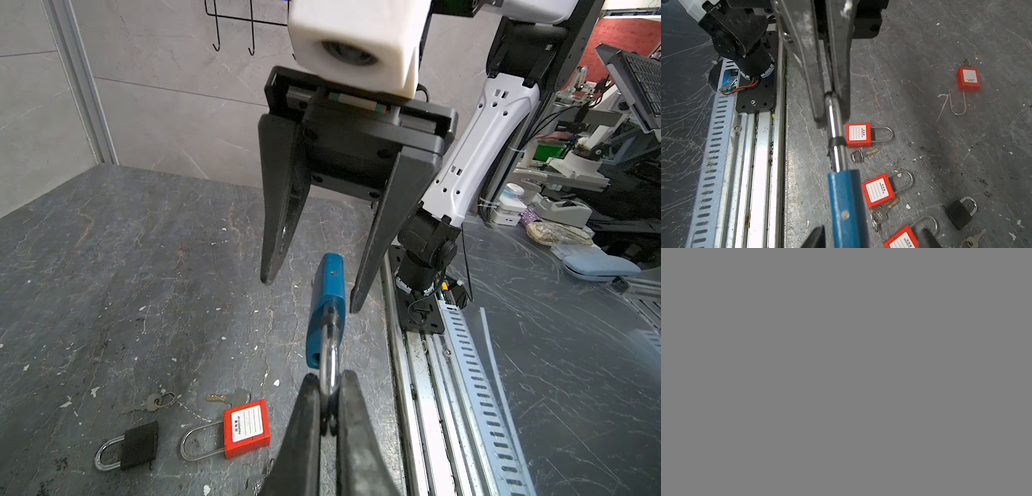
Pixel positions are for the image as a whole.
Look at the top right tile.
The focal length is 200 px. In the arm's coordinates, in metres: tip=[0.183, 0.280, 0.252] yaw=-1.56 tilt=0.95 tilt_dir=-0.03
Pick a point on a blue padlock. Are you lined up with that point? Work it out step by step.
Blue padlock: at (845, 221)
Where the gripper would land if lowered straight down: (869, 237)
Error right in the image ≈ -0.011 m
Error up in the image ≈ 0.005 m
Image right, in the arm's axes = (cos(yaw), sin(yaw)) = (cos(-1.56), sin(-1.56)) = (0.011, -1.000)
Image up, in the arm's axes = (-sin(yaw), cos(yaw)) = (1.000, 0.011)
Move = error right × image right + error up × image up = -0.011 × (0.011, -1.000) + 0.005 × (1.000, 0.011) = (0.005, 0.011) m
New position = tip + move = (0.183, 0.280) + (0.005, 0.011) = (0.188, 0.291) m
Length of the move = √(0.005² + 0.011²) = 0.012 m
Lined up (within 0.02 m)? 0.012 < 0.02, so yes
